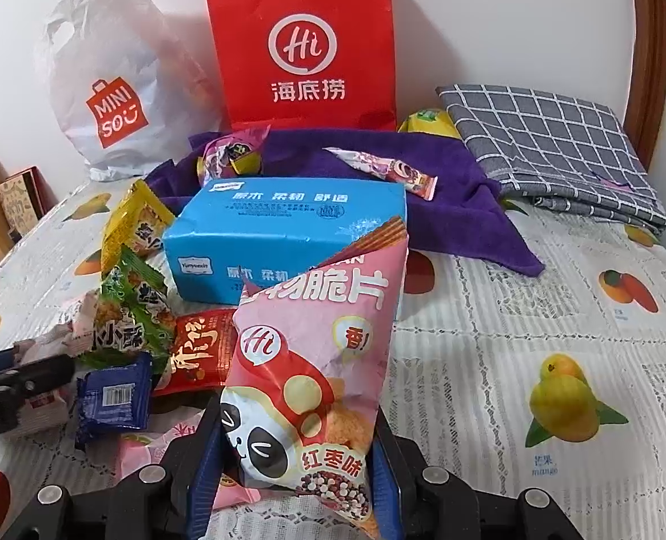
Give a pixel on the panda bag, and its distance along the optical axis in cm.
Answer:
[309, 363], 8.8 cm

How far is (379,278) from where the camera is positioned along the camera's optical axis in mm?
102

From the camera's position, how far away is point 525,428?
0.513 feet

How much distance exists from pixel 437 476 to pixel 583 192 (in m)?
0.404

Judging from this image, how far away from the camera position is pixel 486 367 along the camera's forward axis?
0.191m

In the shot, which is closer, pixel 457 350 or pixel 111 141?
pixel 457 350

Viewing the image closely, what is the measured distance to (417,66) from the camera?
0.469 m

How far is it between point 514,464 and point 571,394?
0.068 metres

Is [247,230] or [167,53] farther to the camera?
[167,53]

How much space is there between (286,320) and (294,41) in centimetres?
41.0

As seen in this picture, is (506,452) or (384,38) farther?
(384,38)

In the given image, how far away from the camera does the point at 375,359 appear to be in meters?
0.095

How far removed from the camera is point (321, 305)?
0.315ft

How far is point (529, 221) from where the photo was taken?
0.326 m

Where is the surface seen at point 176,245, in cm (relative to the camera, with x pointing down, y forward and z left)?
(-1.8, 21.1, 10.0)

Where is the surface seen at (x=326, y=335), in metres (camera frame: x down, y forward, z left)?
(0.017, 0.092, 0.002)

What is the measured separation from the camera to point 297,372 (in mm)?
87

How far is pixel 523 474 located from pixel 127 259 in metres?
0.251
